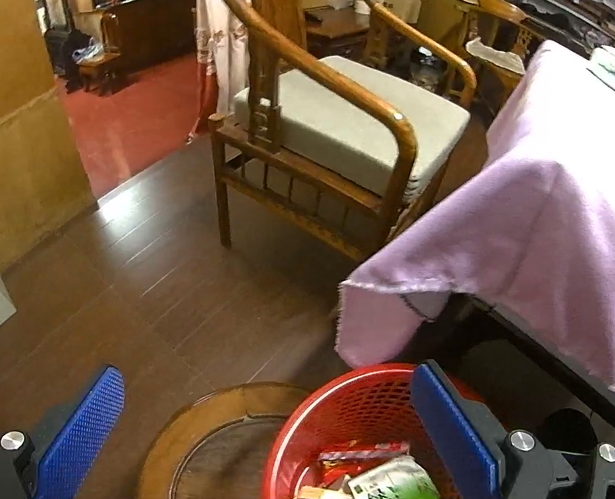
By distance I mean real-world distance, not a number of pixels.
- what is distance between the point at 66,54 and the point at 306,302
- About 3139 millimetres
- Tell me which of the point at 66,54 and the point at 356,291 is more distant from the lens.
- The point at 66,54
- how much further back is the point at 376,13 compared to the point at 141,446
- About 188 millimetres
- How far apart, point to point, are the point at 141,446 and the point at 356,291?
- About 716 millimetres
